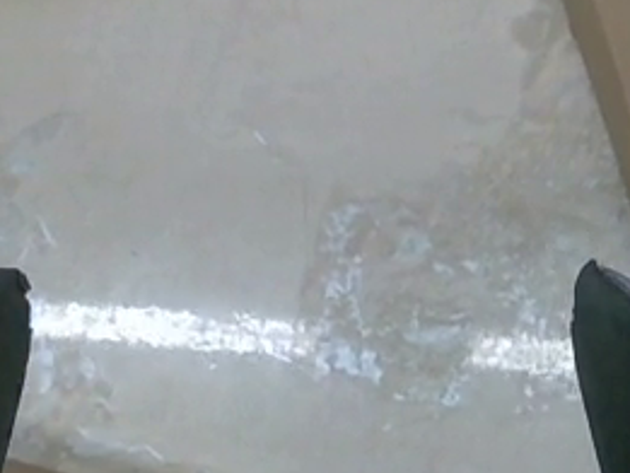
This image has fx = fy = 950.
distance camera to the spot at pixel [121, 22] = 47.2 centimetres
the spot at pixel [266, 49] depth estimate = 44.2 centimetres
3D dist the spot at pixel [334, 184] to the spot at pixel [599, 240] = 11.4 centimetres
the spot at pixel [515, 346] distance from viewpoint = 37.6 centimetres
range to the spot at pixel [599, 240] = 37.6 centimetres
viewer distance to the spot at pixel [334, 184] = 41.5 centimetres
